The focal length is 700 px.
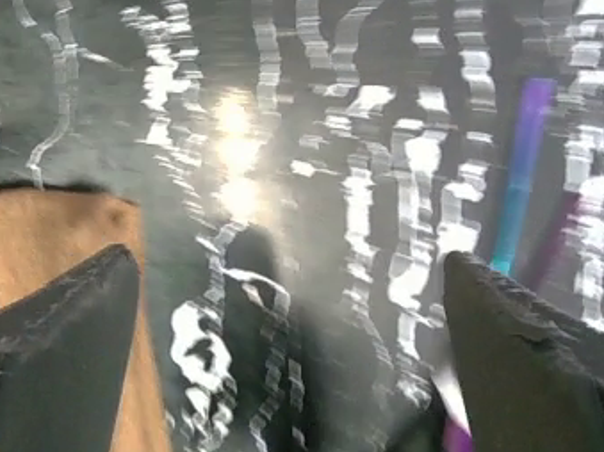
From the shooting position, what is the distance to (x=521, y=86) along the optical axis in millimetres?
416

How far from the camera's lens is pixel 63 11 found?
25.9 centimetres

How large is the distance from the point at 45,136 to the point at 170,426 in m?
0.14

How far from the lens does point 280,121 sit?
323 millimetres

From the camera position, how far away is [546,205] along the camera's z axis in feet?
1.48

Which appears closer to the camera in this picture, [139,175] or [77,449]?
[77,449]

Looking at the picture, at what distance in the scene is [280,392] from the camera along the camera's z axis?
13.92 inches

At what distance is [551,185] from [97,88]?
303mm

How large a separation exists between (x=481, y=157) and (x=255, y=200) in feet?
0.51

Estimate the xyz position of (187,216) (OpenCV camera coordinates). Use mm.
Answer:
(-50, -5, 306)

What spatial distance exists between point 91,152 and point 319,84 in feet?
0.38

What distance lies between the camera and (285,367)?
13.89 inches

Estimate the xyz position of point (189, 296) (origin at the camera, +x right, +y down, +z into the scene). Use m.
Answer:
(-0.050, 0.031, 0.314)

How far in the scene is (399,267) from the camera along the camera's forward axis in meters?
0.39

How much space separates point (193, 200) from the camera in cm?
30.6

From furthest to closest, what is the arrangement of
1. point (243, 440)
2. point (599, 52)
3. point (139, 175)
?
point (599, 52)
point (243, 440)
point (139, 175)

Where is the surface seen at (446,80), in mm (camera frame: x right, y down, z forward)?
(80, -81, 379)

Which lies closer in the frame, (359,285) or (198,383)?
(198,383)

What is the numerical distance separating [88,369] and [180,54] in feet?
0.66

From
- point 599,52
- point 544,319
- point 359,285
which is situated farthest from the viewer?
point 599,52

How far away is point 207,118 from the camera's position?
302mm

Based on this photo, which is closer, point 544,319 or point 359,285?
point 544,319

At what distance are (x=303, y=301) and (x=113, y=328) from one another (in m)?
0.23
